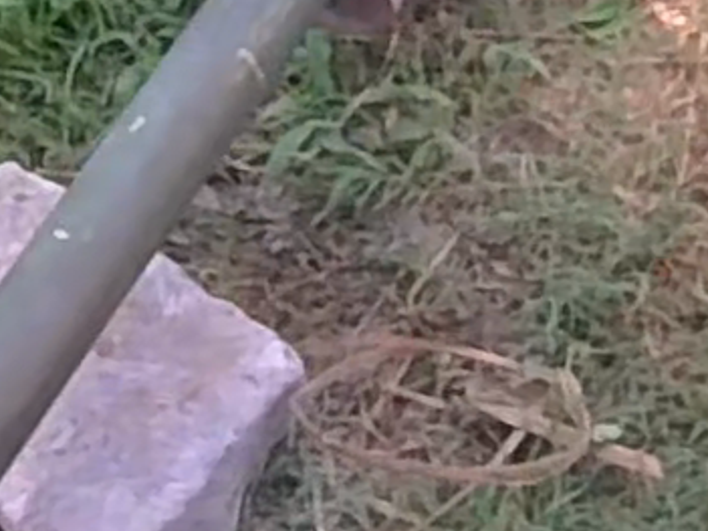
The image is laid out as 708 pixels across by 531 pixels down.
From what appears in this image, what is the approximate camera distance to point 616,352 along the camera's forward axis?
2.803 ft

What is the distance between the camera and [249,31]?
74.0 centimetres

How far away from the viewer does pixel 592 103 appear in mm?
902

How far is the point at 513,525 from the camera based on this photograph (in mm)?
823

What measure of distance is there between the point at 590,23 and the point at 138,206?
1.219 feet

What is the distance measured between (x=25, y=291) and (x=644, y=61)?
44.3cm

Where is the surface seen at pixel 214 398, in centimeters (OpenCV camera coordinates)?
(-7.9, 7.6, 78.4)

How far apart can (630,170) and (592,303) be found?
0.297ft

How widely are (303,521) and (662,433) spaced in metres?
0.23

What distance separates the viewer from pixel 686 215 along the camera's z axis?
0.86m

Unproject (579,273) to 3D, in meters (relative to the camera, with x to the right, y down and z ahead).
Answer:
(0.142, 0.005, 0.864)

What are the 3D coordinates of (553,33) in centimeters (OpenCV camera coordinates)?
(13.5, -15.6, 92.7)

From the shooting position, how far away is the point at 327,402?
2.887 feet

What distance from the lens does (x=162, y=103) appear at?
716mm

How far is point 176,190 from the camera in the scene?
0.72m

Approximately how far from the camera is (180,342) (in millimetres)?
806

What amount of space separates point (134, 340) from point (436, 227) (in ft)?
0.73
